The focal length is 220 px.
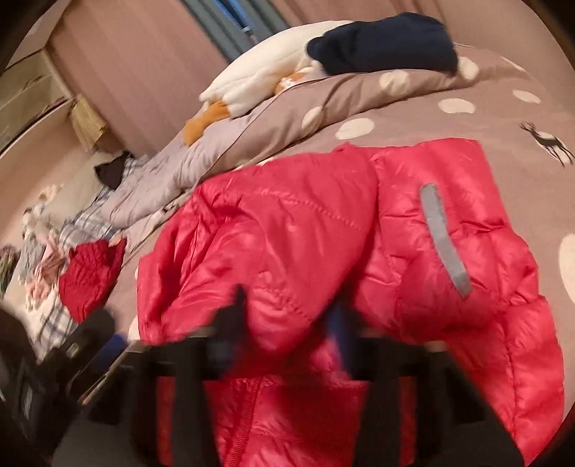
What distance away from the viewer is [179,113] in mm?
1127

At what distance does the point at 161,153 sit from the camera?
0.98 metres

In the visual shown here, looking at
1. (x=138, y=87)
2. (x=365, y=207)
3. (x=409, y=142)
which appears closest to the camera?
(x=365, y=207)

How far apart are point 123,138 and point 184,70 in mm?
720

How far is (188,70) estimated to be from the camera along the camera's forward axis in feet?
3.01

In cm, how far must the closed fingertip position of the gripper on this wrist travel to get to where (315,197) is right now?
6.1

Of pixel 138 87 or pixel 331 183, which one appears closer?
pixel 331 183

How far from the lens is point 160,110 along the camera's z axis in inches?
42.88

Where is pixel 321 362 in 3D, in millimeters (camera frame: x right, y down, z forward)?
(20, 77, 116)

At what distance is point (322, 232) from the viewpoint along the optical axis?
121mm

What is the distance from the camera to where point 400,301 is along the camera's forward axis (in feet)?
0.38

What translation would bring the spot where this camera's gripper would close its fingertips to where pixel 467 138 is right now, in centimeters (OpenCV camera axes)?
(23.2, -16.2, 6.7)

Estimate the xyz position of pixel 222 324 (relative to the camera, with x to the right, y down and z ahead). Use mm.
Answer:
(-28, 38, 86)

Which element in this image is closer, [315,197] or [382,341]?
[382,341]

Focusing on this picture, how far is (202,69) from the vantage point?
3.041 ft

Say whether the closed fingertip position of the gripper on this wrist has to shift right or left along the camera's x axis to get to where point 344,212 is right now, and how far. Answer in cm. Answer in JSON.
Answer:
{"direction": "right", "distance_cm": 3.2}

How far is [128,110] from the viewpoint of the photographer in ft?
3.39

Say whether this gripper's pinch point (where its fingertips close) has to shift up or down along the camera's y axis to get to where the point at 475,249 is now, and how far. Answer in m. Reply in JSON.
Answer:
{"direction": "up", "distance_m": 0.027}

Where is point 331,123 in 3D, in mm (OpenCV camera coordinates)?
(79, -208, 373)

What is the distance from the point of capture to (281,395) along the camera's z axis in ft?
0.36

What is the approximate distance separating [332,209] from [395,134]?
23.3 centimetres

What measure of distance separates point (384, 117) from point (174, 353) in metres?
0.41

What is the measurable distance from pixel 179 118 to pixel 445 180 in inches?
58.74

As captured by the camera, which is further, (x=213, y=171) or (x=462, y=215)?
(x=213, y=171)

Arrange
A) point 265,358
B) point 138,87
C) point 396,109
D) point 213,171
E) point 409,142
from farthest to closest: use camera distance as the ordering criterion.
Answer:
1. point 138,87
2. point 213,171
3. point 396,109
4. point 409,142
5. point 265,358

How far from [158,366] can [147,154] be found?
1.72 metres
